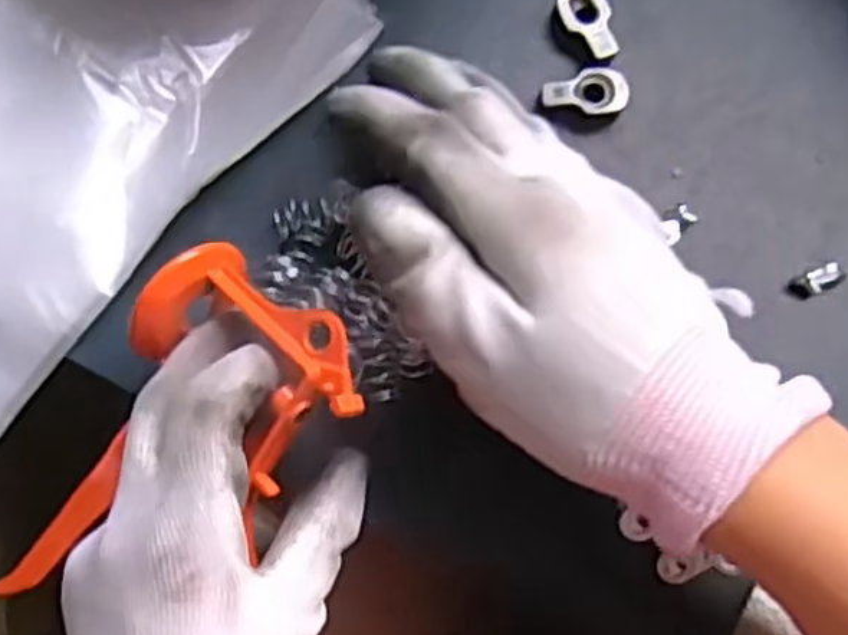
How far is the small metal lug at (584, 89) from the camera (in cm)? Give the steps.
Opposite edges: (539, 97), (630, 91)
Actual span ≈ 3.2 cm
Span in pixels = √((630 - 539)² + (97 - 91)²) = 91 px
Focal length ≈ 960 px
Depth = focal length · actual span / span in pixels = 960 · 3.2 / 91 = 33.8 cm
